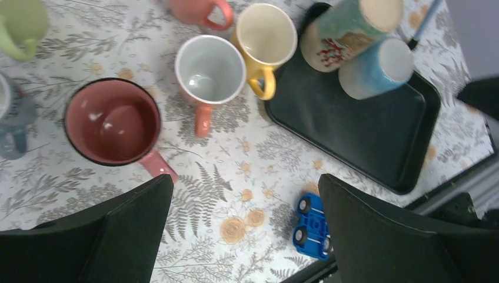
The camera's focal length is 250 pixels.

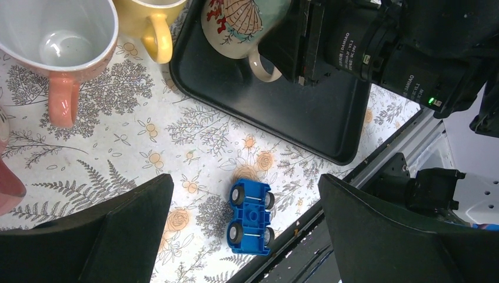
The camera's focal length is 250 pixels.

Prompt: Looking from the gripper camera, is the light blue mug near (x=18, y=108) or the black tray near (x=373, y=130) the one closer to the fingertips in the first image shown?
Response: The light blue mug

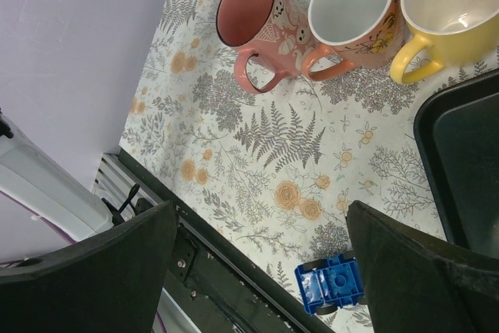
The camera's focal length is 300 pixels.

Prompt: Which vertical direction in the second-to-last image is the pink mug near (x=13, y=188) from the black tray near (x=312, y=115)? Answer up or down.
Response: Down

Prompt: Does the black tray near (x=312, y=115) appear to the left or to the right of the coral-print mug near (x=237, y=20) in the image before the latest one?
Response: Right

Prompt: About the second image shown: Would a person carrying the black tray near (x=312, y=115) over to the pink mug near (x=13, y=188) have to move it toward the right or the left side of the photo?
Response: Left

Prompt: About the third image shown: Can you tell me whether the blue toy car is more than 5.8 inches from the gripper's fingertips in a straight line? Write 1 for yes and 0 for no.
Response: 1

